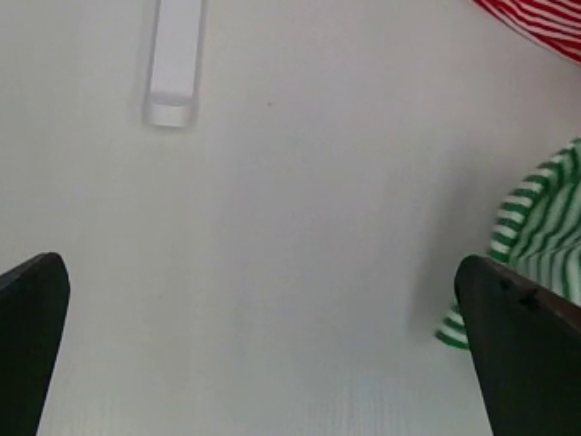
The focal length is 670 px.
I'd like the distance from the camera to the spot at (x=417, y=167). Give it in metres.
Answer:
Its depth is about 0.471 m.
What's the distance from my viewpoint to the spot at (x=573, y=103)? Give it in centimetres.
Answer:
Maybe 50.3 cm.
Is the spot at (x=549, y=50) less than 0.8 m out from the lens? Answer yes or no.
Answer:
Yes.
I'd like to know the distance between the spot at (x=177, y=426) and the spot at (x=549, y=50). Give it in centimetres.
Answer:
It's about 38.5 cm.
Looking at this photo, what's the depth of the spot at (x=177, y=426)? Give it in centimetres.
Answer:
The spot at (x=177, y=426) sits about 40.2 cm away.
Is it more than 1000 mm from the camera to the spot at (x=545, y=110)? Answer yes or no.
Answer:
No.
